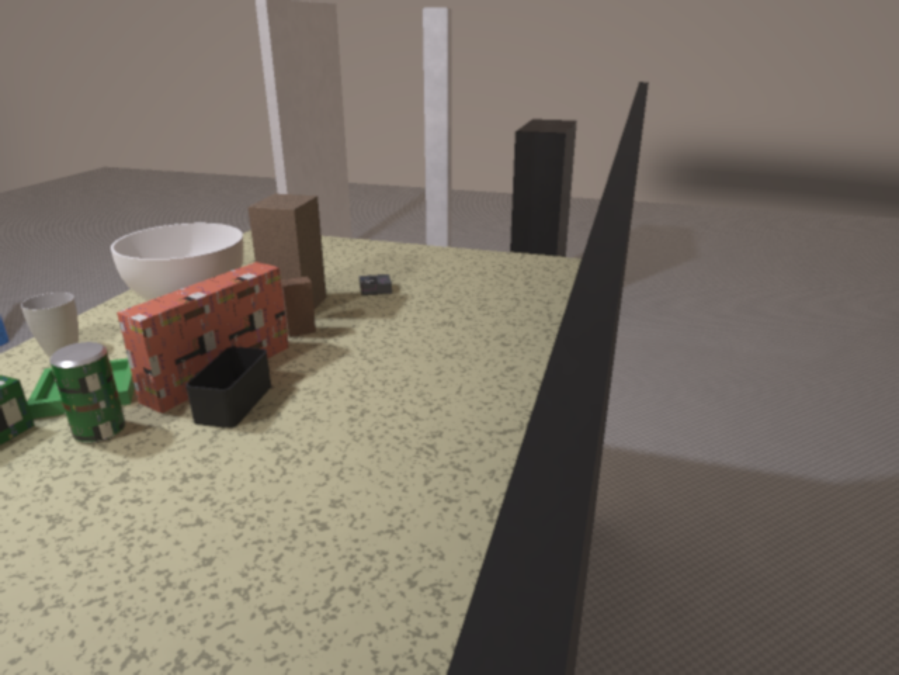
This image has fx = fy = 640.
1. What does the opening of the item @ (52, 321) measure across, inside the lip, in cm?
7.4
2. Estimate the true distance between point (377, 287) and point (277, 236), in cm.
24.3
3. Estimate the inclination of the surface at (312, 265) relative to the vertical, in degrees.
0
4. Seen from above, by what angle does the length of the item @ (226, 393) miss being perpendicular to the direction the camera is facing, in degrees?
79
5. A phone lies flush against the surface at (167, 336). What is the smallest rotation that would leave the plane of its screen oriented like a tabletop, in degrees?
90
